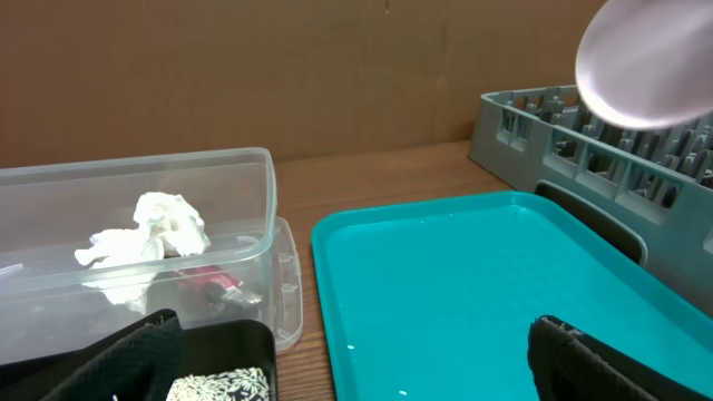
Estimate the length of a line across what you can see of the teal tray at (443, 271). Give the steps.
Actual size ≈ 30.9 cm
Edges: (321, 300), (673, 292)
Size in pixels = √((673 - 321)² + (300 - 292)²) = 352 px
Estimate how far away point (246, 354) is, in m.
0.263
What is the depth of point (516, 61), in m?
0.628
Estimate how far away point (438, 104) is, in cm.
63.2
